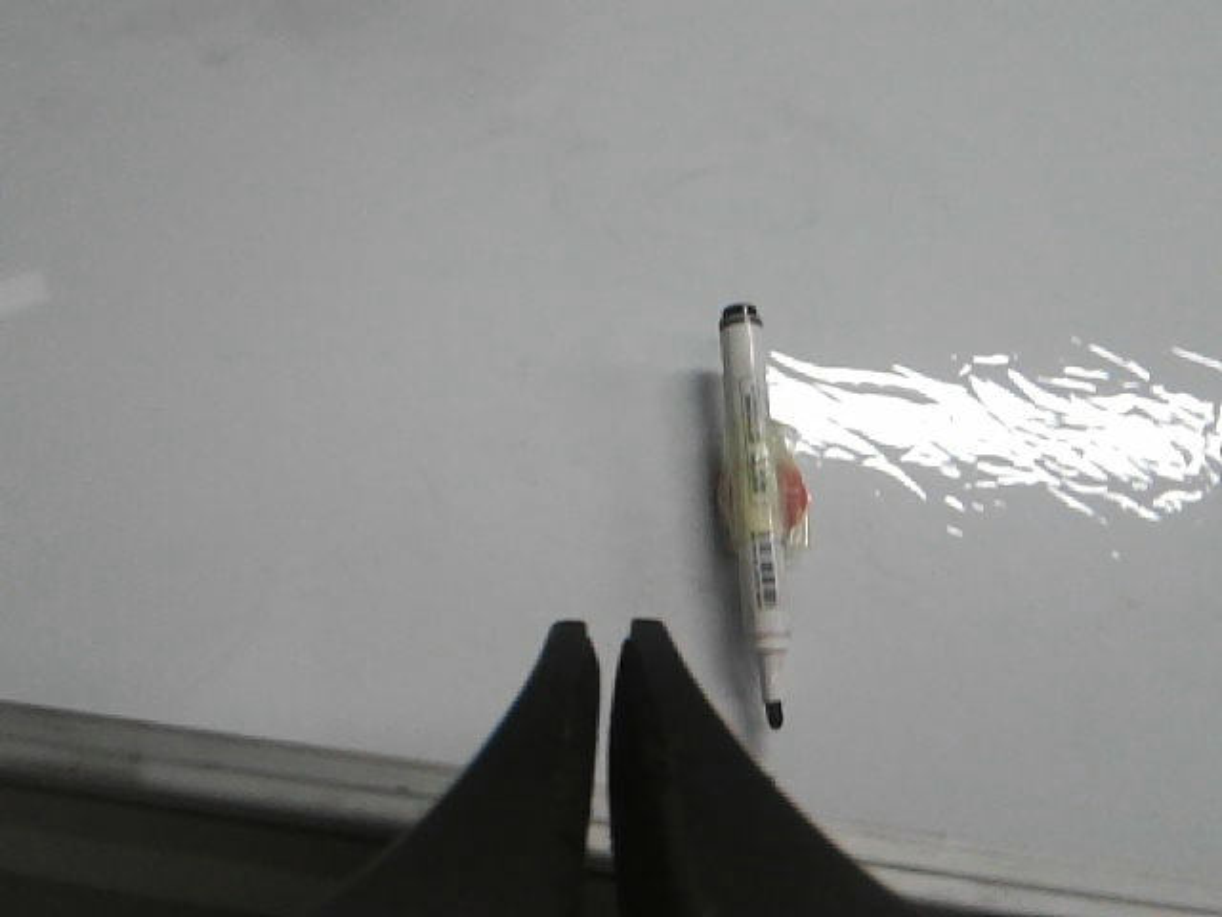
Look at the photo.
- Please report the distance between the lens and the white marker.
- 301 millimetres.
